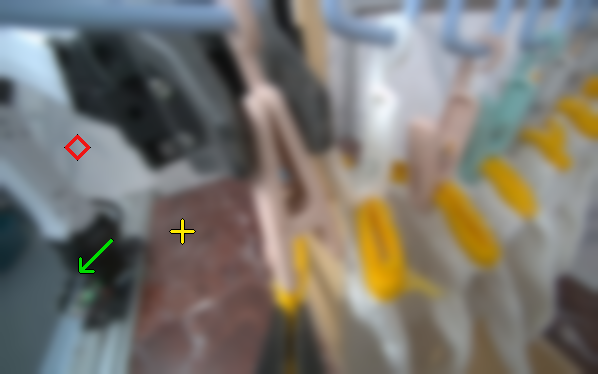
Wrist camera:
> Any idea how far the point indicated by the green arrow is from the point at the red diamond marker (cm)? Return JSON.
{"estimate_cm": 37.7}
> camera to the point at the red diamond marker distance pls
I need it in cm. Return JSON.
{"estimate_cm": 57.8}
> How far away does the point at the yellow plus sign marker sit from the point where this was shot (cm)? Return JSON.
{"estimate_cm": 54.7}
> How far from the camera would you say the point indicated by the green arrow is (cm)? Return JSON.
{"estimate_cm": 37.9}
